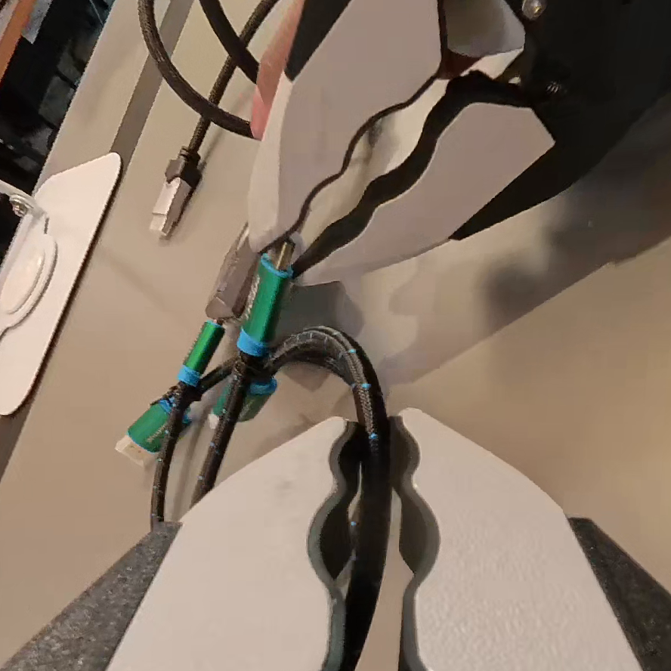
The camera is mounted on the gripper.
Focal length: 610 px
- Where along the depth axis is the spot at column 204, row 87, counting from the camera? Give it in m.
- 0.489 m, roughly.
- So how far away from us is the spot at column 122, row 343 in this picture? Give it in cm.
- Close to 40.5 cm.
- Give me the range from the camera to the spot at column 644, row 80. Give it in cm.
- That's 17.5 cm.
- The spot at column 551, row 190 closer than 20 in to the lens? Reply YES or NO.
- YES
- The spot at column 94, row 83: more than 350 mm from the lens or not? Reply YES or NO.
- YES
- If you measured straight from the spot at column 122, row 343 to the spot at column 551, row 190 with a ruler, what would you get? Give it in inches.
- Just about 11.6 in.
